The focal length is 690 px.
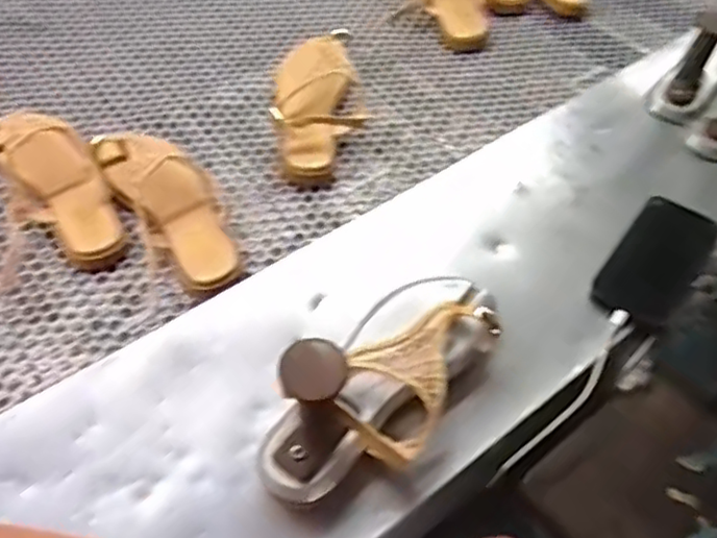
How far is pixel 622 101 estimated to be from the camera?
0.770 meters

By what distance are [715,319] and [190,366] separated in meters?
0.412

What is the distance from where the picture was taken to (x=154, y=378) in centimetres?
53.9

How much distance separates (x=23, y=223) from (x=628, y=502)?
597 millimetres

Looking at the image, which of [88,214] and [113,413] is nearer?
[113,413]

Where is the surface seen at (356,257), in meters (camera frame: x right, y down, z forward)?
(-0.001, -0.011, 0.635)

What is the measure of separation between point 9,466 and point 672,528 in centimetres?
49.6

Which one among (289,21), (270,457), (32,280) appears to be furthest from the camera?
(289,21)

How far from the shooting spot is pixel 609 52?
0.878 m

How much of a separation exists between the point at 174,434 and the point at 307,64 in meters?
0.433

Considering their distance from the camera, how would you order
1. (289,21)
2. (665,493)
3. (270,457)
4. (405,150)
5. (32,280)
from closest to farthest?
(270,457) → (665,493) → (32,280) → (405,150) → (289,21)

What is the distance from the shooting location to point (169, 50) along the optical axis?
86.2cm

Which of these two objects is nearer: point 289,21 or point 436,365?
point 436,365

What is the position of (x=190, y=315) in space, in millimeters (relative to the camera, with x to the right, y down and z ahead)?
(-142, 39, 578)

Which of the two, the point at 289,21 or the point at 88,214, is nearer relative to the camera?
the point at 88,214

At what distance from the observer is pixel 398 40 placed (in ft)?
2.914

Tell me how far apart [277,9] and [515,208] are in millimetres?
458

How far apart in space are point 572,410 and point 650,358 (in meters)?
0.105

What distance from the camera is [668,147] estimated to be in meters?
0.741

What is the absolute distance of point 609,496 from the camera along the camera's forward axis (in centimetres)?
54.5

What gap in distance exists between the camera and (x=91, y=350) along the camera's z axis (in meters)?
0.591

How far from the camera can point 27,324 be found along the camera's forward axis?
60.0 centimetres

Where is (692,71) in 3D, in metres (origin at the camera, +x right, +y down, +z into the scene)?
(0.374, -0.221, 0.769)
